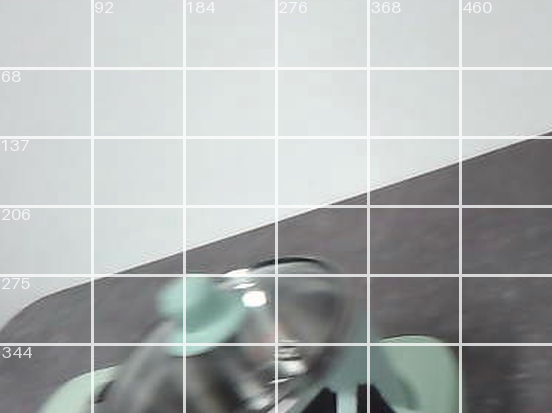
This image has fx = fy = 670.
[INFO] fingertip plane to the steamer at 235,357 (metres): 0.245
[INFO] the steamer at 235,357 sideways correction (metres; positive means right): -0.065
